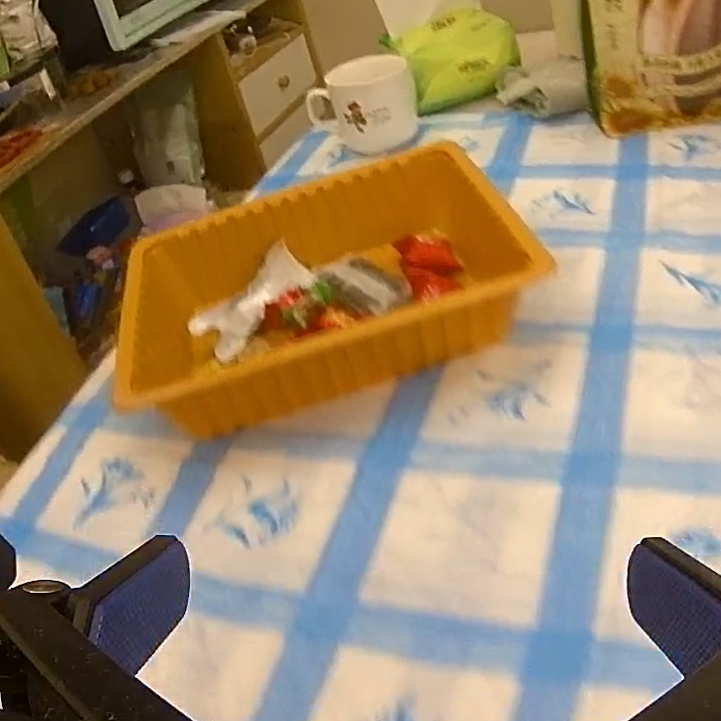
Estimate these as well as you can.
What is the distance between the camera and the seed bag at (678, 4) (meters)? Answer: 0.582 meters
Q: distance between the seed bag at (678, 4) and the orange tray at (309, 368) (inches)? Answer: 18.4 inches
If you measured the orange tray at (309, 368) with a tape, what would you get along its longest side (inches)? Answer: 10.9 inches
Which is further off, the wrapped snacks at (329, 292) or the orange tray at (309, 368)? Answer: the wrapped snacks
